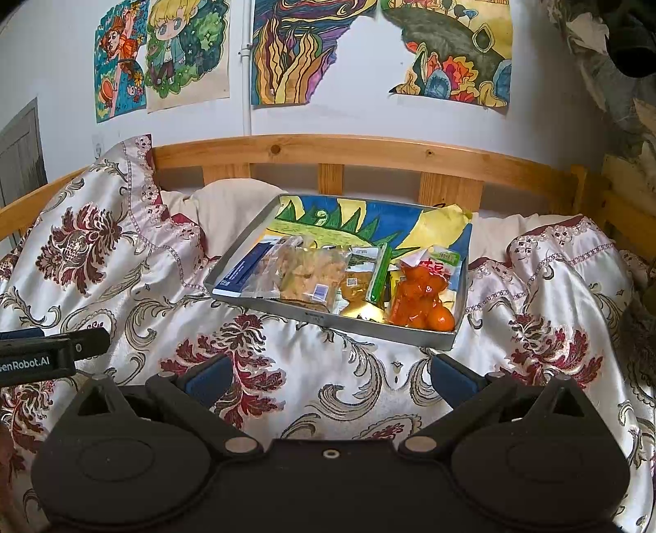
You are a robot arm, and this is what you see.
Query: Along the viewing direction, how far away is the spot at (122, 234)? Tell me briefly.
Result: I'd estimate 46.7 cm.
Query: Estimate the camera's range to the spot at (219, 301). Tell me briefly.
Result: I'd estimate 43.9 cm.
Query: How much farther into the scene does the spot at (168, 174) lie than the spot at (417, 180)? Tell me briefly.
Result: 9.3 cm behind.
